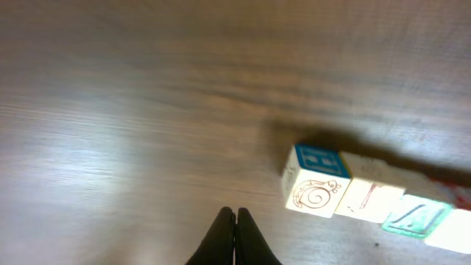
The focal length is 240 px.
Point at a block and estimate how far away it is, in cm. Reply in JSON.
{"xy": [316, 177], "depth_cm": 13.2}
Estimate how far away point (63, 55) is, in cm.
14.9
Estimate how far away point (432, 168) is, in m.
0.157
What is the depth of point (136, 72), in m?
0.149
